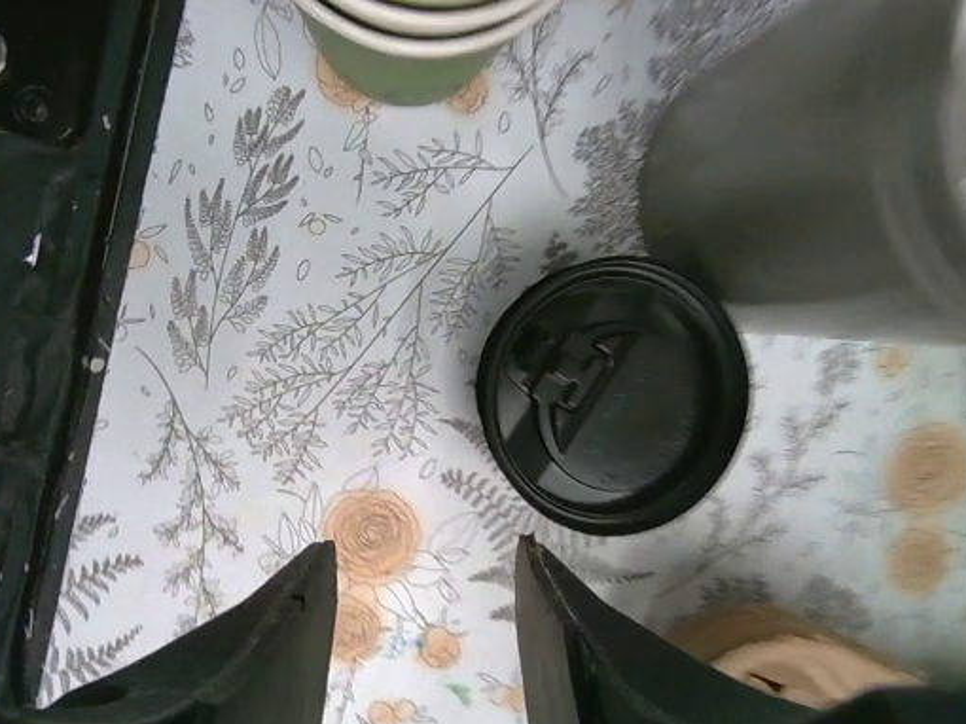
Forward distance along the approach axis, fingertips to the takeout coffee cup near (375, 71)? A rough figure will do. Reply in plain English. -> For the fingertips to be even with the takeout coffee cup near (375, 71), the arm must advance 14cm.
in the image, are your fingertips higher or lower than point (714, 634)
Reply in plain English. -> In the image, the fingertips appear higher than point (714, 634).
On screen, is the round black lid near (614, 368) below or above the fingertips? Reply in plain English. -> The round black lid near (614, 368) appears above the fingertips in the photo.
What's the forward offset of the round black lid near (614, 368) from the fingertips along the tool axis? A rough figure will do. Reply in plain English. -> The forward offset of the round black lid near (614, 368) from the gripper's fingertips along the approach axis is 11cm.
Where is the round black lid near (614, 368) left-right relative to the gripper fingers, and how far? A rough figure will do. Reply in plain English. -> Measured sideways from the fingers, the position of the round black lid near (614, 368) is 6cm to the right.
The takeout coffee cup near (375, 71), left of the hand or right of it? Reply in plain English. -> The side of the gripper that the takeout coffee cup near (375, 71) is on is the left.
